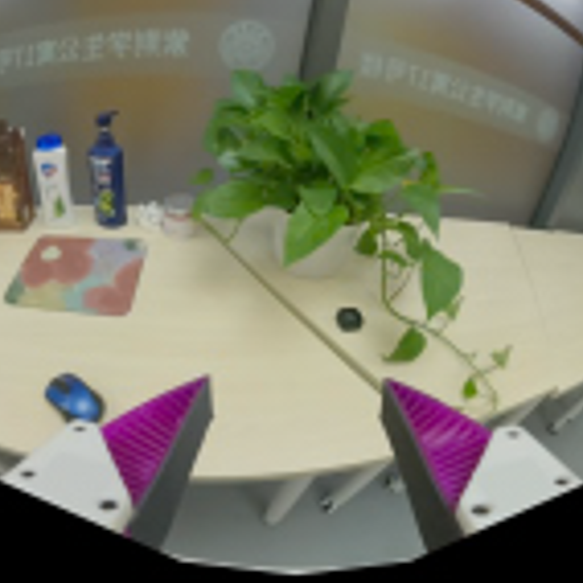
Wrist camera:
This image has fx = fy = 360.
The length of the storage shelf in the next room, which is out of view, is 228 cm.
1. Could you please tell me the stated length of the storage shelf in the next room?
228 cm
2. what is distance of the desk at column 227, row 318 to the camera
Approximately 0.560 m
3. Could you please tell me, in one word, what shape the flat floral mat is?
Rectangular
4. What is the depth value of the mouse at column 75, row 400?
Approximately 0.360 m
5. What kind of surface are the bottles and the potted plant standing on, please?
A light wooden desktop
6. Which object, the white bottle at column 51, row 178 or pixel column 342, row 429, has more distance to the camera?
The white bottle at column 51, row 178
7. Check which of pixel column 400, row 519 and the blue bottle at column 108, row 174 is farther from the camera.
Pixel column 400, row 519
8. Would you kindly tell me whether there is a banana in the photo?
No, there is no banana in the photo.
